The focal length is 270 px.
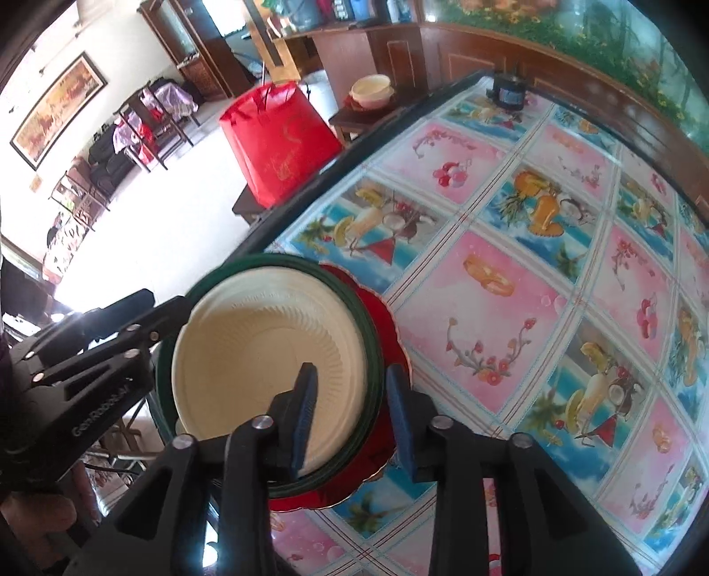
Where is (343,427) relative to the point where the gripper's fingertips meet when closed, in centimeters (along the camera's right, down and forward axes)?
(-0.6, 3.5, 1.3)

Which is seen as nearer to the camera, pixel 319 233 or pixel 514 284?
pixel 514 284

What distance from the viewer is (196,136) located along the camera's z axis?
228.6cm

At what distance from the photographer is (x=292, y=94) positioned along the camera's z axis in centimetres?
42.8

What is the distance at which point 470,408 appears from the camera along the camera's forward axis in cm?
19.0

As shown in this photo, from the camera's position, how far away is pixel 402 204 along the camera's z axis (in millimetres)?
279

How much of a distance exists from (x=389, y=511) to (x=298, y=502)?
0.079 metres

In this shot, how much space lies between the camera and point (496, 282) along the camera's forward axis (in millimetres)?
223

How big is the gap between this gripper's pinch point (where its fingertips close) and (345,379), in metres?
0.025

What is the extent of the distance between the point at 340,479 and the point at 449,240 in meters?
0.224

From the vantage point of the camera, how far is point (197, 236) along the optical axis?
1.485m

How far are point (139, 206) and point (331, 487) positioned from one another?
3.011 m

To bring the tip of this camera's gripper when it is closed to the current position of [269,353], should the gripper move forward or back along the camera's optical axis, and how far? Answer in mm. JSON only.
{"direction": "forward", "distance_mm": 70}

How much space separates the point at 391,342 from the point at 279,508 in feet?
0.470

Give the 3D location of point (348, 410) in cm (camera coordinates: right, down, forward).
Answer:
(-0.2, 6.2, 14.5)

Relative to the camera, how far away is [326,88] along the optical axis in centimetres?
131.8

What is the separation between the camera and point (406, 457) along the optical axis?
0.073m

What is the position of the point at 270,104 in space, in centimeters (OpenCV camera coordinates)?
(-20.4, -49.1, 53.4)

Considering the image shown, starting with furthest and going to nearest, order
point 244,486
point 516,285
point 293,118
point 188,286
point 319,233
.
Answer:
point 188,286
point 293,118
point 319,233
point 516,285
point 244,486

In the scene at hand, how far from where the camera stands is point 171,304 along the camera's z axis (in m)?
0.130

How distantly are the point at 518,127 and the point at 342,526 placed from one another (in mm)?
531

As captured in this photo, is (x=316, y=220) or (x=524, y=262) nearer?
(x=524, y=262)

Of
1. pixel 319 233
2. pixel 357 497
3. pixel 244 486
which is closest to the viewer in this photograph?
pixel 244 486

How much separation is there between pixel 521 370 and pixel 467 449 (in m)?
0.166

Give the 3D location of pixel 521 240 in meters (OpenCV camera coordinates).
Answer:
(0.168, -0.060, 0.230)

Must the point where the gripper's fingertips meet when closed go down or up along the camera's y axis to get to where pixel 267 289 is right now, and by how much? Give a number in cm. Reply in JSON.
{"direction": "up", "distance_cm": 4.4}

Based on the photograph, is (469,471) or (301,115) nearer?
(469,471)
